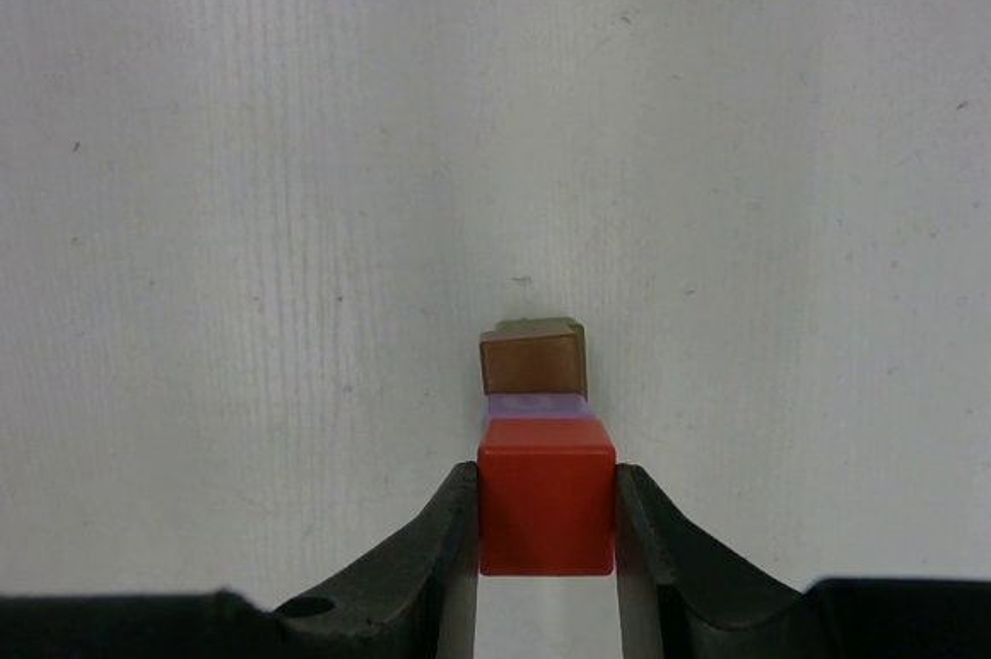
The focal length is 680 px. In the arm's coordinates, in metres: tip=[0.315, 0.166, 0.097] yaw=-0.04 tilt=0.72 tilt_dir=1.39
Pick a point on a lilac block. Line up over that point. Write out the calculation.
Lilac block: at (552, 405)
Spot straight below the gripper: (554, 463)
Offset right in the picture ~ 0.004 m
Offset up in the picture ~ 0.005 m
Picture right, in the arm's axes = (cos(yaw), sin(yaw)) = (cos(-0.04), sin(-0.04)) = (0.999, -0.040)
Picture up, in the arm's axes = (-sin(yaw), cos(yaw)) = (0.040, 0.999)
Move = offset right * picture right + offset up * picture up = 0.004 * (0.999, -0.040) + 0.005 * (0.040, 0.999) = (0.004, 0.005) m
Goal = tip + move = (0.315, 0.166) + (0.004, 0.005) = (0.319, 0.171) m
Length of the move = sqrt(0.004**2 + 0.005**2) = 0.006 m
Lined up before moving (within 0.02 m)? 0.006 < 0.02, so yes
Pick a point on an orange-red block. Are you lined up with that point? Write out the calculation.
Orange-red block: at (544, 470)
Spot straight below the gripper: (554, 463)
Offset right in the picture ~ -0.003 m
Offset up in the picture ~ 0.000 m
Picture right, in the arm's axes = (cos(yaw), sin(yaw)) = (cos(-0.04), sin(-0.04)) = (0.999, -0.040)
Picture up, in the arm's axes = (-sin(yaw), cos(yaw)) = (0.040, 0.999)
Move = offset right * picture right + offset up * picture up = -0.003 * (0.999, -0.040) + 0.000 * (0.040, 0.999) = (-0.003, 0.000) m
Goal = tip + move = (0.315, 0.166) + (-0.003, 0.000) = (0.312, 0.166) m
Length of the move = sqrt((-0.003)**2 + 0.000**2) = 0.003 m
Lined up (within 0.02 m)? 0.003 < 0.02, so yes
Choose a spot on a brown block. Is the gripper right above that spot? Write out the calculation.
Brown block: at (530, 355)
Spot straight below the gripper: (554, 463)
Offset right in the picture ~ -0.001 m
Offset up in the picture ~ 0.016 m
Picture right, in the arm's axes = (cos(yaw), sin(yaw)) = (cos(-0.04), sin(-0.04)) = (0.999, -0.040)
Picture up, in the arm's axes = (-sin(yaw), cos(yaw)) = (0.040, 0.999)
Move = offset right * picture right + offset up * picture up = -0.001 * (0.999, -0.040) + 0.016 * (0.040, 0.999) = (0.000, 0.016) m
Goal = tip + move = (0.315, 0.166) + (0.000, 0.016) = (0.315, 0.182) m
Length of the move = sqrt(0.000**2 + 0.016**2) = 0.016 m
Lined up (within 0.02 m)? 0.016 < 0.02, so yes
